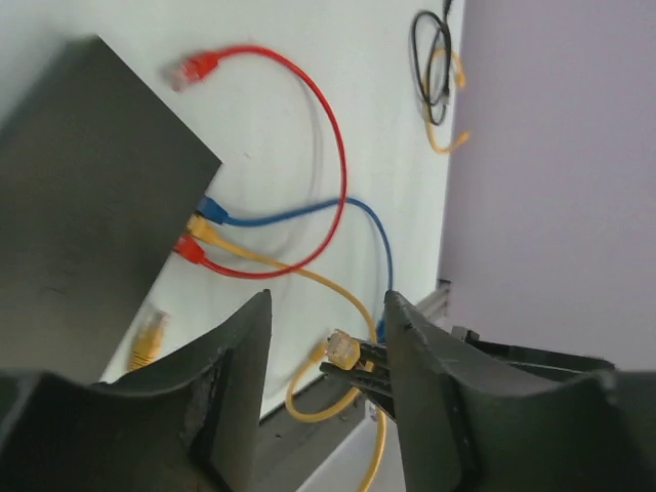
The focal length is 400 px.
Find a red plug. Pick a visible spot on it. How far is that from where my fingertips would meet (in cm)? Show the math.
Where the fingertips would meet: pixel (326, 296), depth ≈ 14.9 cm
Red plug: pixel (199, 66), depth ≈ 25.5 cm
Forward = object depth − fingertip depth = 25.5 − 14.9 = 10.6 cm
Right of the fingertips ≈ -8.3 cm
Down from the fingertips ≈ -13.5 cm
Distance = √(forward² + right² + down²) = √(10.6² + (-8.3)² + (-13.5)²) = 19.1 cm
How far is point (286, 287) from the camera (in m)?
0.39
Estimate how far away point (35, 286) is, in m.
0.18
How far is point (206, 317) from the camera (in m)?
0.31
